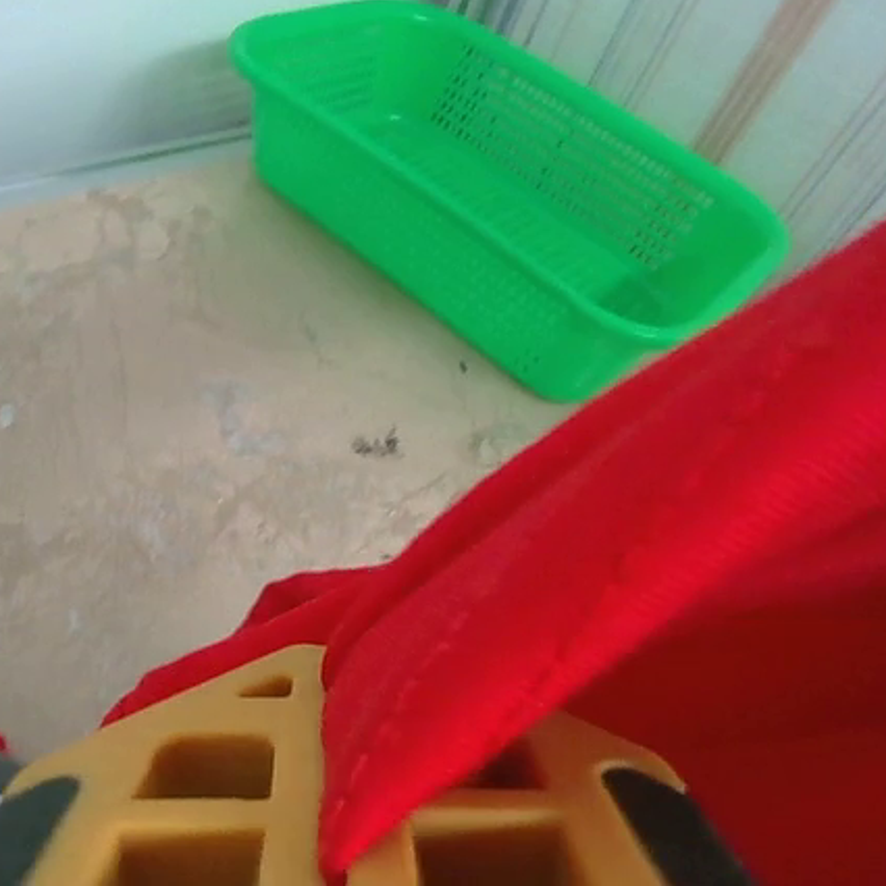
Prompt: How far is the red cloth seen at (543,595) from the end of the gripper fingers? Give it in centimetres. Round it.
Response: 4 cm

